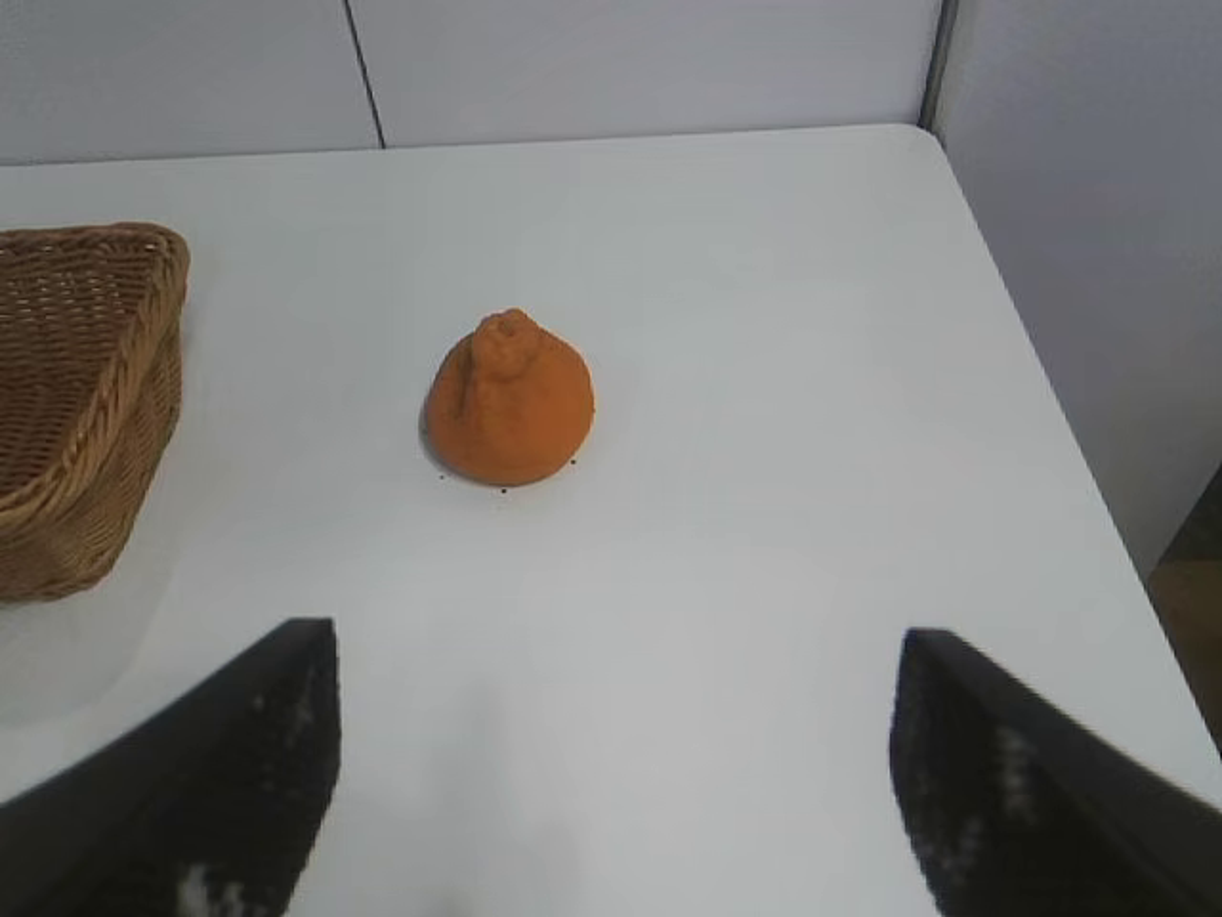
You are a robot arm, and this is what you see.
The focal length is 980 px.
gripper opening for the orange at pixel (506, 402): 8.1 cm.
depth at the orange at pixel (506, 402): 45.5 cm.
